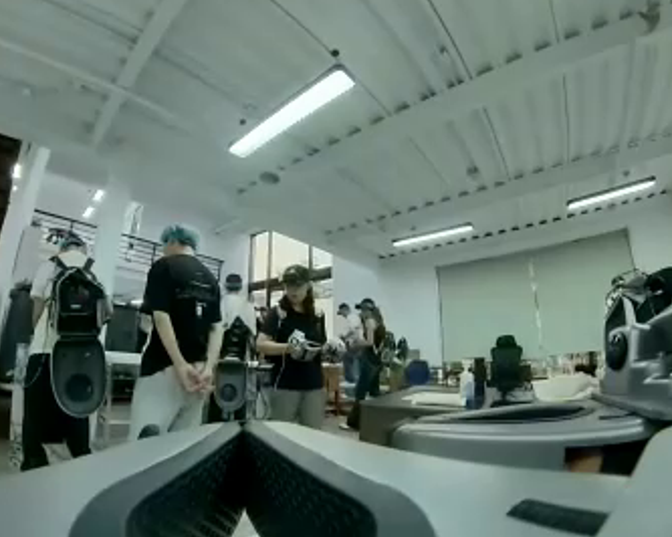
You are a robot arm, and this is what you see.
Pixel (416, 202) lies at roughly 419 cm from the camera.
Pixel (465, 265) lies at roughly 552 cm from the camera.
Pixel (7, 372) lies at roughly 149 cm from the camera.
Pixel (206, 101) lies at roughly 213 cm from the camera.
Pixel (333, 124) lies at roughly 259 cm from the camera.
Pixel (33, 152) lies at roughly 184 cm from the camera.
